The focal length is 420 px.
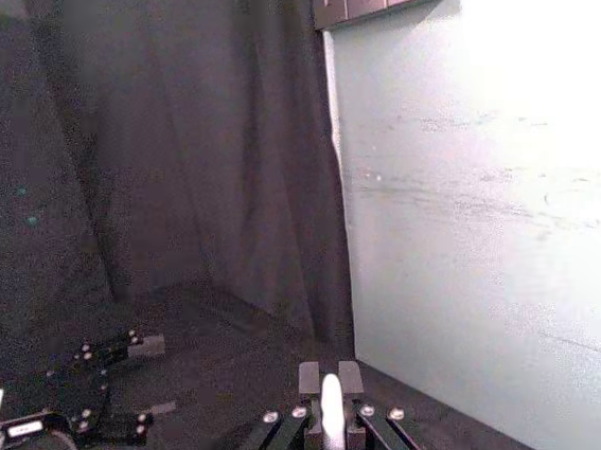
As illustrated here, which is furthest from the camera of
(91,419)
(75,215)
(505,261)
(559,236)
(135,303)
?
(135,303)

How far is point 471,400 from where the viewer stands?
808 mm

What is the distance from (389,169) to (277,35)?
34.5 centimetres

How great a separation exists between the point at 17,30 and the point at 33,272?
39.5 centimetres

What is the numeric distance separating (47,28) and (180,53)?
0.213 m

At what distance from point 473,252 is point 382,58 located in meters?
0.389

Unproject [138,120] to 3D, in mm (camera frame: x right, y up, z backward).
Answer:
(-300, 194, -766)

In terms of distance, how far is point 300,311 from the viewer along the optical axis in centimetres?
96.8

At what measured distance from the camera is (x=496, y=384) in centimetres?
75.7

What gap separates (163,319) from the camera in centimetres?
73.2

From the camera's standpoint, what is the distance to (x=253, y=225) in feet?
2.978

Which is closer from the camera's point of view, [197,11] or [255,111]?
[197,11]

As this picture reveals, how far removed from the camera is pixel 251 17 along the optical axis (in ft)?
2.618

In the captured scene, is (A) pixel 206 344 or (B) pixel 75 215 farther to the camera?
(B) pixel 75 215

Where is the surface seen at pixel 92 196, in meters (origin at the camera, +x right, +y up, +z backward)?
(-0.378, 0.052, -0.756)

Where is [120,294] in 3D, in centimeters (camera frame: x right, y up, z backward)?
(-35.8, -13.9, -82.7)

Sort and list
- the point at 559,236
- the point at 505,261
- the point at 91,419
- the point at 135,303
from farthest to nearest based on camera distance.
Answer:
the point at 135,303
the point at 505,261
the point at 559,236
the point at 91,419

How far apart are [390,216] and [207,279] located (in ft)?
1.354

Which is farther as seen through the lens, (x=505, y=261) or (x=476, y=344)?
(x=476, y=344)

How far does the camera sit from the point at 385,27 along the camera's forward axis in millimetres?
742

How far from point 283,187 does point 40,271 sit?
48.2 cm

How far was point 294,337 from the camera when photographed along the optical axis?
24.71 inches

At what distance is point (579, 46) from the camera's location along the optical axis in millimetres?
538
